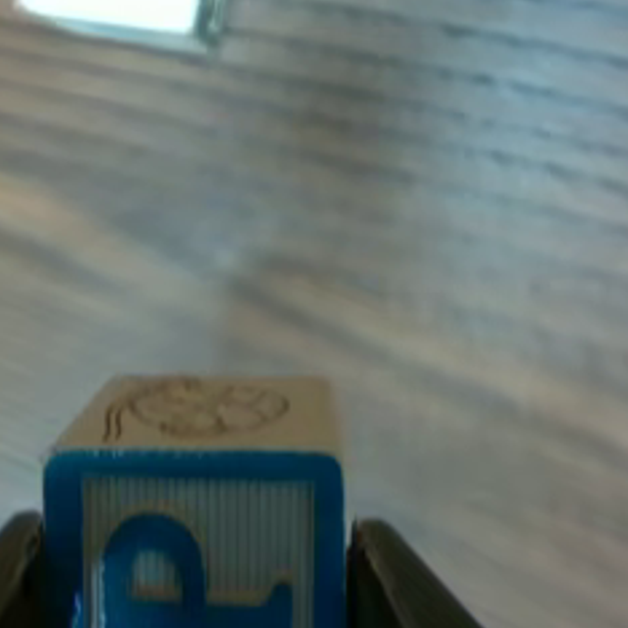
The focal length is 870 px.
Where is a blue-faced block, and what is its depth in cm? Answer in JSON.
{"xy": [191, 468], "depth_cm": 8.6}
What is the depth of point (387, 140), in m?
0.172
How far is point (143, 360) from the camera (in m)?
0.185
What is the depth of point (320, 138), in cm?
17.4
